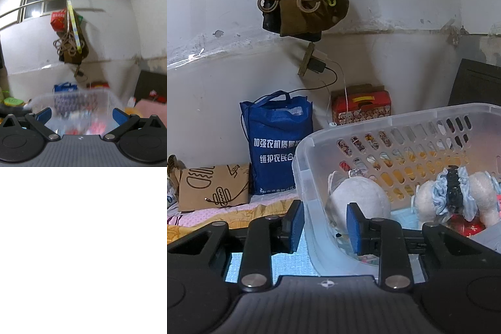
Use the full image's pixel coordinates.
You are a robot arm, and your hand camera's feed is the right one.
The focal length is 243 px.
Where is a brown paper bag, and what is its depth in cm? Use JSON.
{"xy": [211, 189], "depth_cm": 89.3}
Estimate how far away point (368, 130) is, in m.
0.271
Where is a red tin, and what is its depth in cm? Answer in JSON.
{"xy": [361, 106], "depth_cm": 102.2}
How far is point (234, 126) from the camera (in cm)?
92.6
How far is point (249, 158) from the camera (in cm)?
99.9
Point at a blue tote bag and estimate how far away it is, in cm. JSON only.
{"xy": [276, 144], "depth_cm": 86.1}
